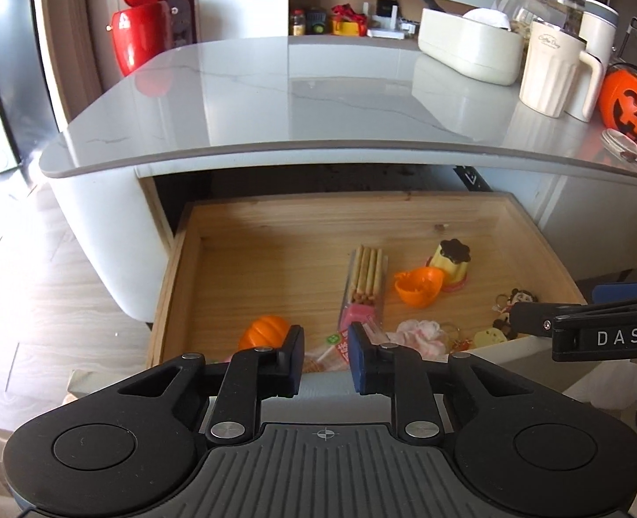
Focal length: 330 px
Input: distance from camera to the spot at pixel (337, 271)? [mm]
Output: Depth: 346 mm.
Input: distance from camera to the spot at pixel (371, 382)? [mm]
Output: Depth: 97 mm.
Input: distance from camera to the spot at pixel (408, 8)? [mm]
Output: Depth: 1186 mm.
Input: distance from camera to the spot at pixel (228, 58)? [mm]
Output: Depth: 390 mm.
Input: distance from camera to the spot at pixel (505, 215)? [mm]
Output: Depth: 353 mm.
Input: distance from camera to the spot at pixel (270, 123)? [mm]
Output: Depth: 225 mm.
